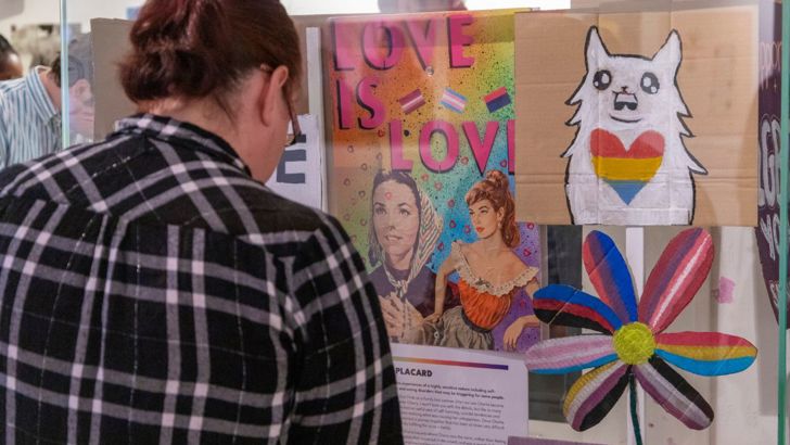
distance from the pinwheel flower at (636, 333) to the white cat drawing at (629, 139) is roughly 1 ft
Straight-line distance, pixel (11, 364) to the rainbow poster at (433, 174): 3 ft.
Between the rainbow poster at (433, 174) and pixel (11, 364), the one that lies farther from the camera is the rainbow poster at (433, 174).
